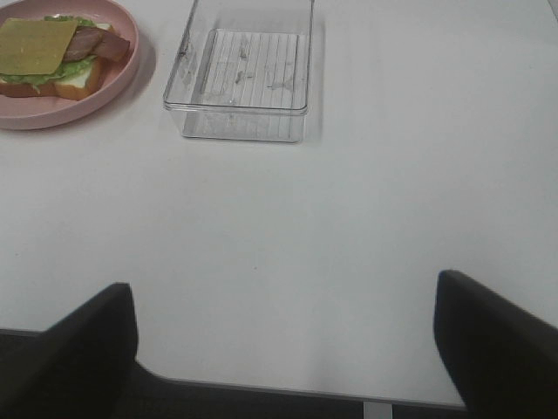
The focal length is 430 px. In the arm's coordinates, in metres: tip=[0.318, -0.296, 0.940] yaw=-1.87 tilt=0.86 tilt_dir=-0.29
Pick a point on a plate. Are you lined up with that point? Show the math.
Plate: pixel (20, 113)
Spot straight below the gripper: (276, 379)
Error right in the picture ≈ -0.255 m
Error up in the picture ≈ 0.251 m
Picture right, in the arm's axes = (cos(yaw), sin(yaw)) = (cos(-1.87), sin(-1.87)) = (-0.295, -0.956)
Picture up, in the arm's axes = (-sin(yaw), cos(yaw)) = (0.956, -0.295)
Move = error right × picture right + error up × picture up = -0.255 × (-0.295, -0.956) + 0.251 × (0.956, -0.295) = (0.315, 0.170) m
Goal = tip + move = (0.318, -0.296) + (0.315, 0.170) = (0.633, -0.126) m
Distance to move = √(0.315² + 0.170²) = 0.358 m
Lined up (within 0.02 m)? 0.358 ≥ 0.02, so no
